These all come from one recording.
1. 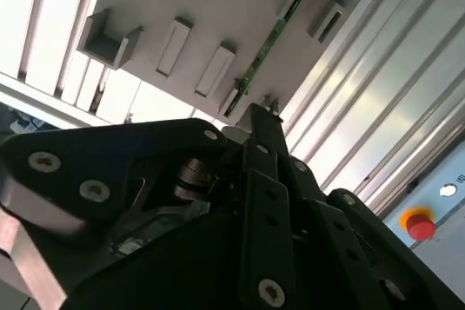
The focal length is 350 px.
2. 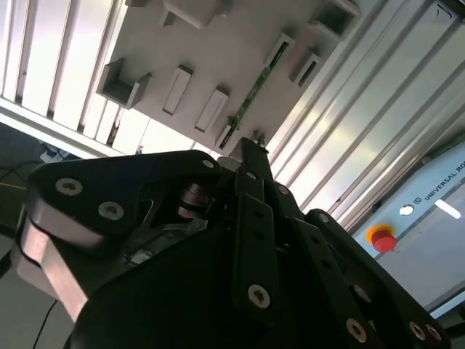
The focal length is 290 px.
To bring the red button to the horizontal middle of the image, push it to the left.
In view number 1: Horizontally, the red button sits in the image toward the right.
